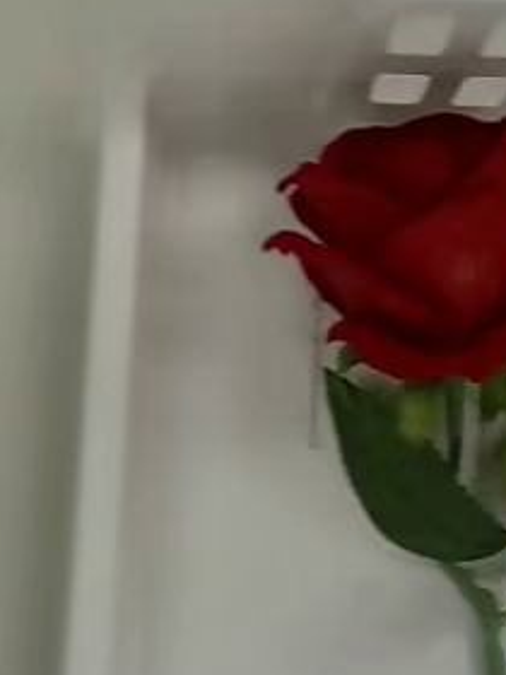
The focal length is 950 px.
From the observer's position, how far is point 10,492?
30.4cm

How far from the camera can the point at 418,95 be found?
0.27m

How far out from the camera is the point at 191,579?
0.30 meters

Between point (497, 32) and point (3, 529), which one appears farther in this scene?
point (3, 529)

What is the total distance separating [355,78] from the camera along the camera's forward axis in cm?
26.4

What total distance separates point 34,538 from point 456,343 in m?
0.15

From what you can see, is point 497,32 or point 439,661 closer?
point 497,32

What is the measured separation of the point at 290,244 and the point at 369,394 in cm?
5.0

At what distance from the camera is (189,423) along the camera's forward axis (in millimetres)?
300

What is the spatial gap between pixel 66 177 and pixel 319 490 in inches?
5.05

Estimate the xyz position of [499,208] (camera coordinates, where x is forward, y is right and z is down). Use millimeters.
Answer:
(249, 63, -34)

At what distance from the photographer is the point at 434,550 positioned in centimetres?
28.4

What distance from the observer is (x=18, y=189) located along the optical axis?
30.6 cm

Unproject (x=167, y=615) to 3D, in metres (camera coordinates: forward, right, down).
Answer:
(0.298, -0.027, 0.085)

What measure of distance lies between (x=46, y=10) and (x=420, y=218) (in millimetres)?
148

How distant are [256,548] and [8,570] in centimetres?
8.0

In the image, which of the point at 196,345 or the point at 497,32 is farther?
the point at 196,345

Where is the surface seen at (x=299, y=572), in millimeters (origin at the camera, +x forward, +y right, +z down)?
(299, 13, 71)

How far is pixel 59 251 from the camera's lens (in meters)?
0.31

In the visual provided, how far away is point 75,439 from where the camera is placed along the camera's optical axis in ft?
1.00

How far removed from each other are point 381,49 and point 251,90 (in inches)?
1.77
